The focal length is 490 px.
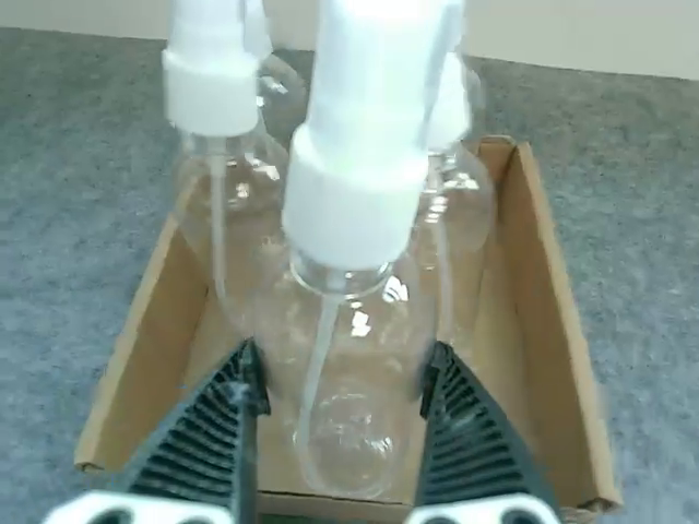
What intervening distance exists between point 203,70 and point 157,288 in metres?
0.096

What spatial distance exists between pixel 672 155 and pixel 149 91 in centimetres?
33.1

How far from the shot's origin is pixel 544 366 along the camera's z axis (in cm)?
17.7

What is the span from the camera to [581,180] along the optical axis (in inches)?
10.43

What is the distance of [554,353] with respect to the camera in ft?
0.552

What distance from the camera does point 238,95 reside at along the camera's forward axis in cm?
12.2

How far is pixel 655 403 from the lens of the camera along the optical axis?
187 millimetres

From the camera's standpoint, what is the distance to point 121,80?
0.351 metres

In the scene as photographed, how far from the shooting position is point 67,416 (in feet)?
0.640

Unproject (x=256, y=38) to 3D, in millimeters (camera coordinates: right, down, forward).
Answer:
(-33, -70, 154)

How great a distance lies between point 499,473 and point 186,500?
5.0cm

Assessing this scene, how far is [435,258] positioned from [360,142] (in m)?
0.085

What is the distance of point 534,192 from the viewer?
0.203 meters

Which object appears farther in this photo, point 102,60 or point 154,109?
point 102,60

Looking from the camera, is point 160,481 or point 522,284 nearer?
point 160,481

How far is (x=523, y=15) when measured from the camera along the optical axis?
314 mm

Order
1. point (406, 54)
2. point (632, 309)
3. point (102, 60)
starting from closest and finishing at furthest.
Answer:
1. point (406, 54)
2. point (632, 309)
3. point (102, 60)

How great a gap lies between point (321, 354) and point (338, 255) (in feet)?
0.095

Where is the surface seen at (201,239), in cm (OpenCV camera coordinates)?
(-5.2, -0.7, 16.0)

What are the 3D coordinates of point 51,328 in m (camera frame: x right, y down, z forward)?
(-0.139, 0.029, 0.222)

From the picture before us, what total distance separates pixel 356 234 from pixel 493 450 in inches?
1.79

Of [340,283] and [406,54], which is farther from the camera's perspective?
[340,283]

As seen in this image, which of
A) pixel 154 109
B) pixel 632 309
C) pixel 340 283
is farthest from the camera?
pixel 154 109
